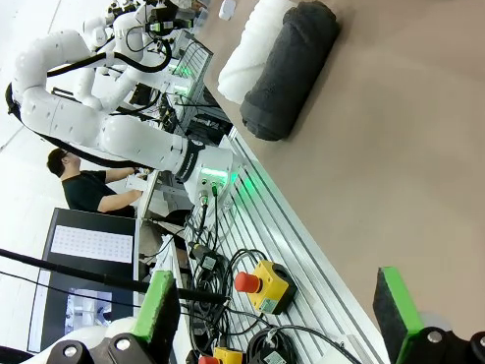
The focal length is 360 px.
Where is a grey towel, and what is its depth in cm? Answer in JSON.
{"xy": [288, 71], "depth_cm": 46.9}
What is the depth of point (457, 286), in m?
0.25
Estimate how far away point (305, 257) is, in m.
0.66
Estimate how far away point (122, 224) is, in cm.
135.3
